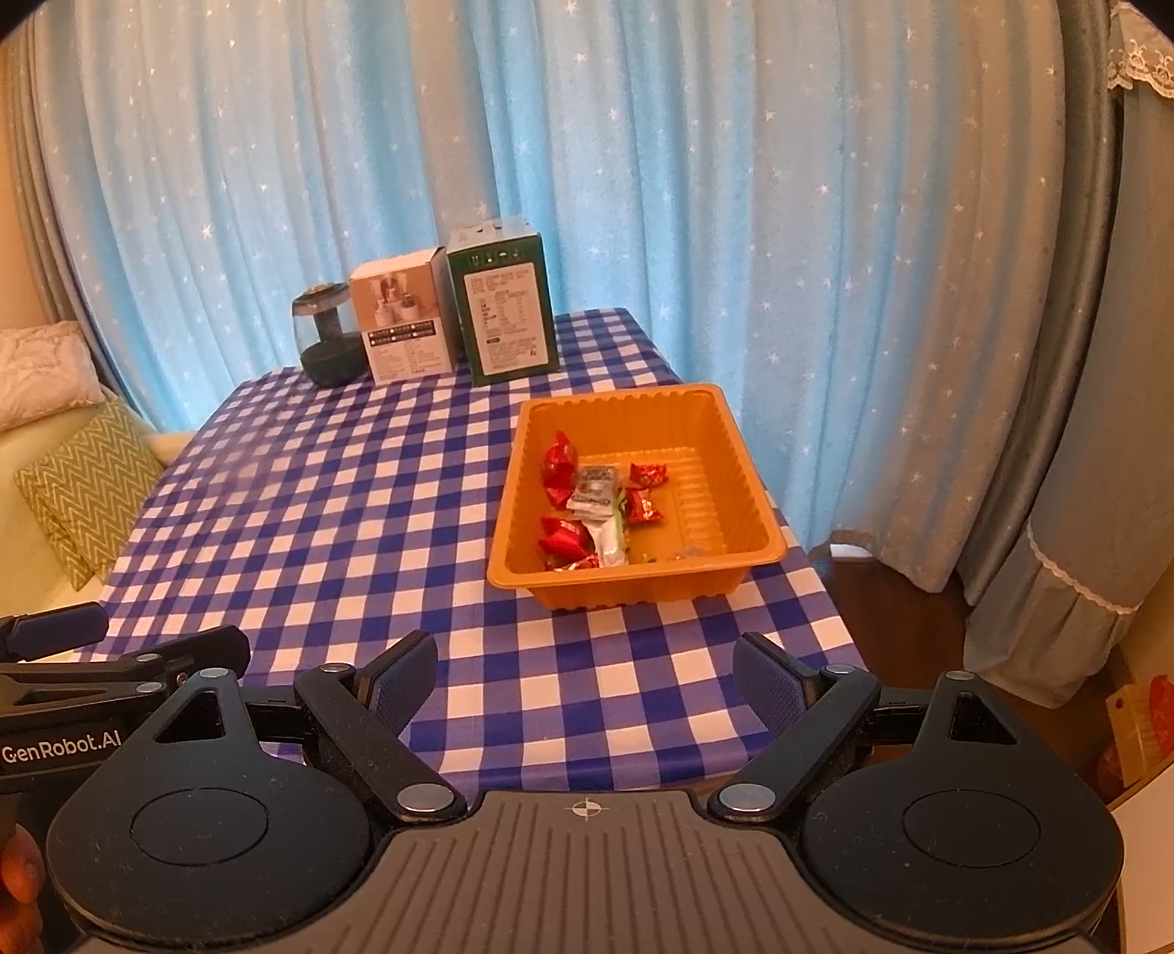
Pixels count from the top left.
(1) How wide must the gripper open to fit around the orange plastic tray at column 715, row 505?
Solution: Approximately 8 inches.
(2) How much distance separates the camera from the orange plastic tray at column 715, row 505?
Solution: Approximately 20 inches.
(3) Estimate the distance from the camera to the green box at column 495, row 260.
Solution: Approximately 26 inches.
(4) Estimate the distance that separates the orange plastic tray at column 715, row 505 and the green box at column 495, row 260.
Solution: Approximately 17 inches.
